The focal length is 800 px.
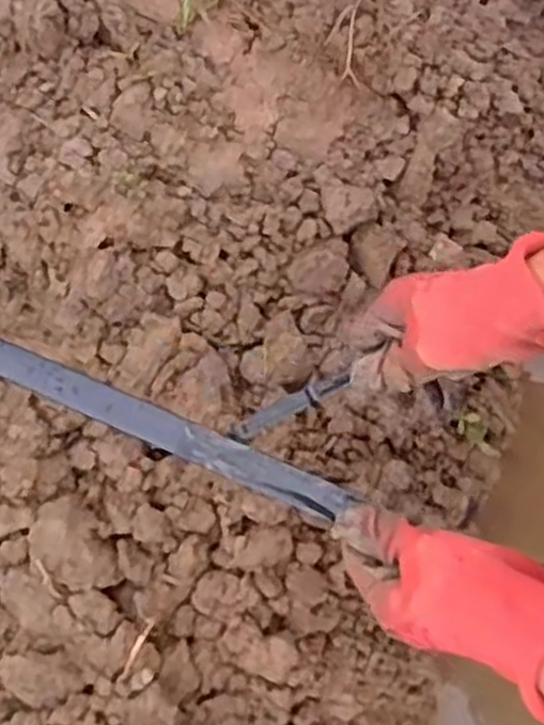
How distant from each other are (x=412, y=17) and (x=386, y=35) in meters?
0.028

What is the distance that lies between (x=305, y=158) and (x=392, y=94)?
0.297 ft

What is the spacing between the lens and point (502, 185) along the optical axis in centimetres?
66.2

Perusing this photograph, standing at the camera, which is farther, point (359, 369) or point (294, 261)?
point (294, 261)

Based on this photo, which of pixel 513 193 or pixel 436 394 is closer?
pixel 436 394

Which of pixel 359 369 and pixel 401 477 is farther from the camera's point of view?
pixel 401 477

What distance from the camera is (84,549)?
1.832 feet

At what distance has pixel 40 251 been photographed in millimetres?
588

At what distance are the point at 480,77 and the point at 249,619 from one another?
451 millimetres

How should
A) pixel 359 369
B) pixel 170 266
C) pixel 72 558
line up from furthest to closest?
pixel 170 266
pixel 72 558
pixel 359 369

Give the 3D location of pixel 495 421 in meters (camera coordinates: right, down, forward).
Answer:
(0.185, 0.046, 0.674)

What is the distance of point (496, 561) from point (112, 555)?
25.9 centimetres

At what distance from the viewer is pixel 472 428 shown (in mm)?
630

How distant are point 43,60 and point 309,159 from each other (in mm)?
227

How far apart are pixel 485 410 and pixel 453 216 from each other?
0.162m

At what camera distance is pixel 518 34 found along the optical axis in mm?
662

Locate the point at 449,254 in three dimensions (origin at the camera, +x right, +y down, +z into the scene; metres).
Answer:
(0.145, -0.089, 0.643)

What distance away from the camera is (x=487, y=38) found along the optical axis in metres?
0.649

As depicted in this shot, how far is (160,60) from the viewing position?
0.607 meters

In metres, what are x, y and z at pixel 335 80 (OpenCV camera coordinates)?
(0.053, -0.237, 0.642)

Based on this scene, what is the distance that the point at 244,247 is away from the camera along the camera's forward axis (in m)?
0.610

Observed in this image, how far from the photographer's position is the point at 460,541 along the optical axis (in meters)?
0.455

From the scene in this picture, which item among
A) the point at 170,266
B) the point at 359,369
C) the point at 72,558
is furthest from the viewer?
the point at 170,266
